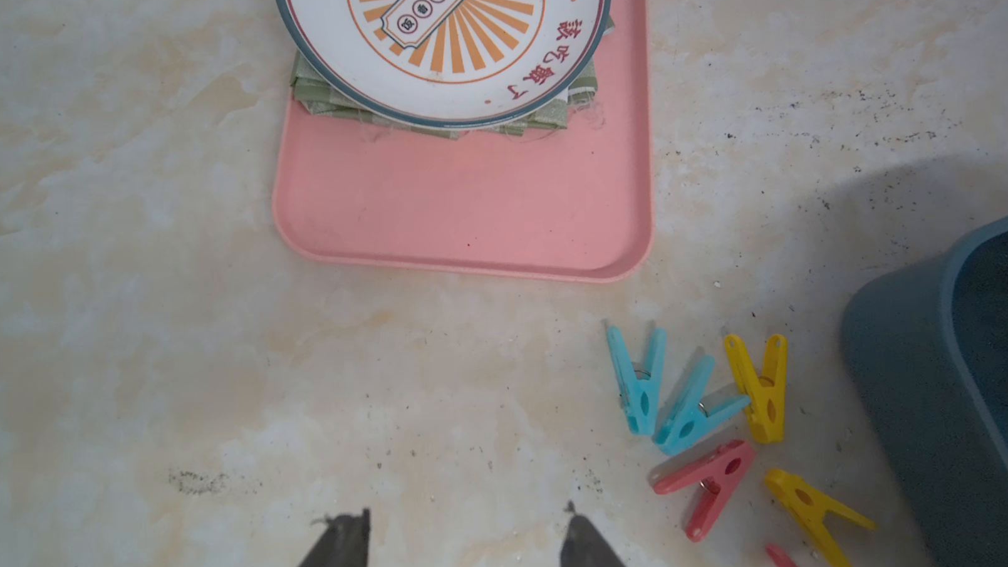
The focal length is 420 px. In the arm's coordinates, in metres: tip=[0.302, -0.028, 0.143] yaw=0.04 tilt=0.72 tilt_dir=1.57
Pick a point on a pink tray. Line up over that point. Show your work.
Pink tray: at (536, 205)
Spot straight below the gripper: (439, 453)
Error right in the image: about 0.058 m
Error up in the image: about 0.130 m
Image right, in the arm's axes = (cos(yaw), sin(yaw)) = (cos(0.04), sin(0.04)) = (0.999, 0.040)
Image up, in the arm's axes = (-sin(yaw), cos(yaw)) = (-0.040, 0.999)
Move = error right * image right + error up * image up = 0.058 * (0.999, 0.040) + 0.130 * (-0.040, 0.999) = (0.053, 0.132) m
New position = tip + move = (0.302, -0.028) + (0.053, 0.132) = (0.355, 0.104) m
Distance to move = sqrt(0.053^2 + 0.132^2) = 0.142 m
Lined up already (within 0.02 m)? 0.142 >= 0.02, so no
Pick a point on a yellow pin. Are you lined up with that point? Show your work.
Yellow pin: at (804, 500)
Spot straight below the gripper: (439, 453)
Error right in the image: about 0.189 m
Error up in the image: about -0.024 m
Image right, in the arm's axes = (cos(yaw), sin(yaw)) = (cos(0.04), sin(0.04)) = (0.999, 0.040)
Image up, in the arm's axes = (-sin(yaw), cos(yaw)) = (-0.040, 0.999)
Move = error right * image right + error up * image up = 0.189 * (0.999, 0.040) + (-0.024) * (-0.040, 0.999) = (0.190, -0.016) m
New position = tip + move = (0.302, -0.028) + (0.190, -0.016) = (0.492, -0.044) m
Distance to move = sqrt(0.190^2 + (-0.016)^2) = 0.191 m
Lined up (within 0.02 m)? 0.191 >= 0.02, so no
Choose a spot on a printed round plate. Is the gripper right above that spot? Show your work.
Printed round plate: at (444, 2)
Spot straight below the gripper: (439, 453)
Error right in the image: about 0.003 m
Error up in the image: about 0.247 m
Image right, in the arm's axes = (cos(yaw), sin(yaw)) = (cos(0.04), sin(0.04)) = (0.999, 0.040)
Image up, in the arm's axes = (-sin(yaw), cos(yaw)) = (-0.040, 0.999)
Move = error right * image right + error up * image up = 0.003 * (0.999, 0.040) + 0.247 * (-0.040, 0.999) = (-0.007, 0.247) m
New position = tip + move = (0.302, -0.028) + (-0.007, 0.247) = (0.295, 0.219) m
Distance to move = sqrt((-0.007)^2 + 0.247^2) = 0.247 m
Lined up (within 0.02 m)? 0.247 >= 0.02, so no
